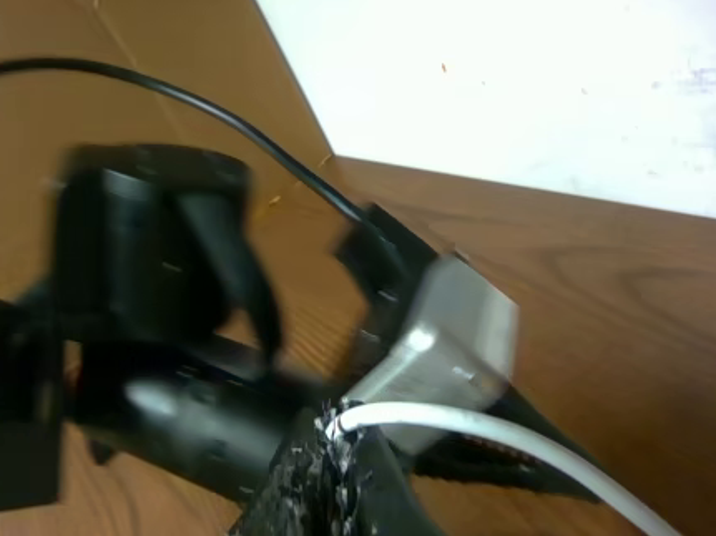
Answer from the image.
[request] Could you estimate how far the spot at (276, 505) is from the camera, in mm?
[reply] I'd say 66 mm.
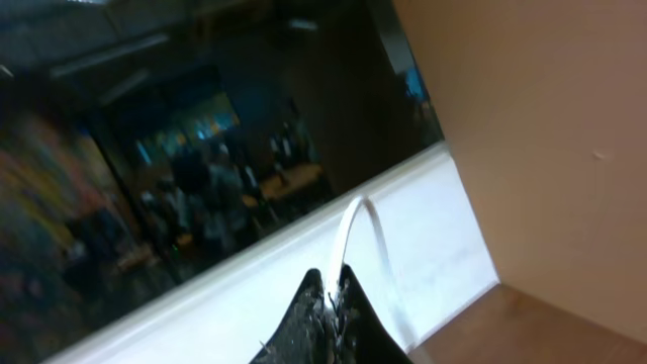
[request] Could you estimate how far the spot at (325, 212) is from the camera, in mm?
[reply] I'd say 656 mm.
